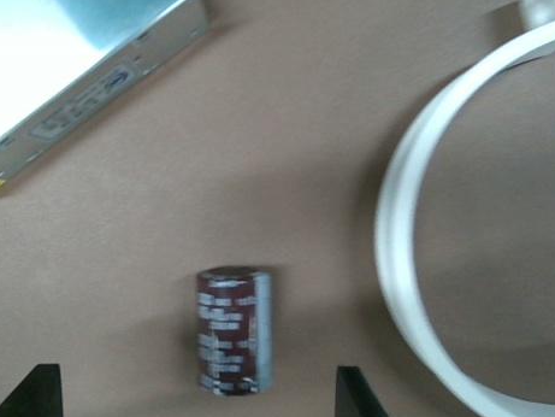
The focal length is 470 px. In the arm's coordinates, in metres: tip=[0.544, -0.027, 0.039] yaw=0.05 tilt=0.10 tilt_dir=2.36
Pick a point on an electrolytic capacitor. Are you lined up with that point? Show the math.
Electrolytic capacitor: pixel (232, 332)
Spot straight below the gripper: (204, 374)
Gap right in the image ≈ 0.012 m
Gap up in the image ≈ 0.017 m
Image right, in the arm's axes = (cos(yaw), sin(yaw)) = (cos(0.05), sin(0.05)) = (0.999, 0.050)
Image up, in the arm's axes = (-sin(yaw), cos(yaw)) = (-0.050, 0.999)
Move = gap right * image right + gap up * image up = 0.012 * (0.999, 0.050) + 0.017 * (-0.050, 0.999) = (0.011, 0.018) m
Goal = tip + move = (0.544, -0.027) + (0.011, 0.018) = (0.555, -0.009) m
Length of the move = sqrt(0.011^2 + 0.018^2) = 0.021 m
Lined up (within 0.02 m)? 0.021 >= 0.02, so no
